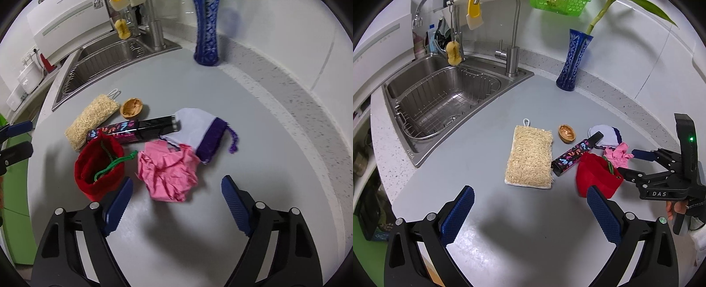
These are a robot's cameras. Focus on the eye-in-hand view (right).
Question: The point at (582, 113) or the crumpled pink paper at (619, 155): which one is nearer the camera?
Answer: the crumpled pink paper at (619, 155)

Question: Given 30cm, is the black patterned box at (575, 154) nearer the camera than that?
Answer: yes

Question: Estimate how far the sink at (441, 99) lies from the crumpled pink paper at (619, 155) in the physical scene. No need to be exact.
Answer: around 61cm

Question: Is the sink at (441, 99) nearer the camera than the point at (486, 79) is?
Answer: no

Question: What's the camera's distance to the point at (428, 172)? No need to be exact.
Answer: around 17cm

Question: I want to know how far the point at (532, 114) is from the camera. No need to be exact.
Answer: around 27cm

